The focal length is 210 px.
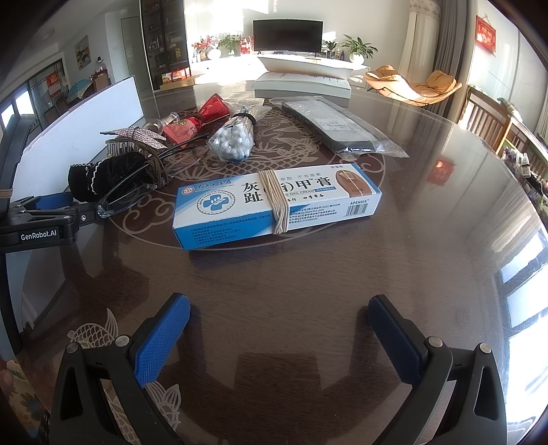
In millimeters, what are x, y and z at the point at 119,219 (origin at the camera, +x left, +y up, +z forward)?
(146, 14, 155)

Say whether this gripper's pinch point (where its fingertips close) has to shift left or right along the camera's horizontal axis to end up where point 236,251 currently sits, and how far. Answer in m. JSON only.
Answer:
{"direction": "left", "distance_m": 0.028}

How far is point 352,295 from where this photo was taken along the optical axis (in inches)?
4.68

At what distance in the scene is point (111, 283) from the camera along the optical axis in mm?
118

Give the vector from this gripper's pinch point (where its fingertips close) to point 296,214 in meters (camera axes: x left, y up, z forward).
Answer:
(-0.011, 0.049, 0.002)

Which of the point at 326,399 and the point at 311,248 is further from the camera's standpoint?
the point at 311,248

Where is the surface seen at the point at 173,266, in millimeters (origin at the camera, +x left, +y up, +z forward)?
(70, -21, 129)

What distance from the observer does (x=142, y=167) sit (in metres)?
0.157

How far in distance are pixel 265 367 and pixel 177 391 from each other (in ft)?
0.173

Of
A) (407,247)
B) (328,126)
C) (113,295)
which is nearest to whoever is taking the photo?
(113,295)

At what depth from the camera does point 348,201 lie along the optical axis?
135mm

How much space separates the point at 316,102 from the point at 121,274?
346 mm

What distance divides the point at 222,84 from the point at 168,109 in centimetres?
18.3

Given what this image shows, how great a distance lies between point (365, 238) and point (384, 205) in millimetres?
45

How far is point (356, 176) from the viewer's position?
149mm

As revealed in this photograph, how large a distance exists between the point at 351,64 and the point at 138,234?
2.923m

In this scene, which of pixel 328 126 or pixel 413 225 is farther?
pixel 328 126

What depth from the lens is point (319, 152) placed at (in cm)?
21.0

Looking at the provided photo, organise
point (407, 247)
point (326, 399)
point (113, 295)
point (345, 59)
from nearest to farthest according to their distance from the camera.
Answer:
1. point (326, 399)
2. point (113, 295)
3. point (407, 247)
4. point (345, 59)

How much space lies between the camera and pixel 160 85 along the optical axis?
2.193m

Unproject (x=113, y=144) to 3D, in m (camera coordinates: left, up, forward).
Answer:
(0.174, 0.096, 0.159)

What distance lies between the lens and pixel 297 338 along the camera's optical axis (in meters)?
0.105

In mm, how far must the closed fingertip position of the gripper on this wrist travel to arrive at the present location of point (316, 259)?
32

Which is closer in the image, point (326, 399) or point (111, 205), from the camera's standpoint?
point (326, 399)

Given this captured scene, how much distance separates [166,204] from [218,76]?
10.036 feet

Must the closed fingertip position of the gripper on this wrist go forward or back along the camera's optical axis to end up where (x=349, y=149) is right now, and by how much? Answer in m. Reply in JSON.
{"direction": "forward", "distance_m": 0.061}

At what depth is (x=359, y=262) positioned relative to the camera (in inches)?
5.24
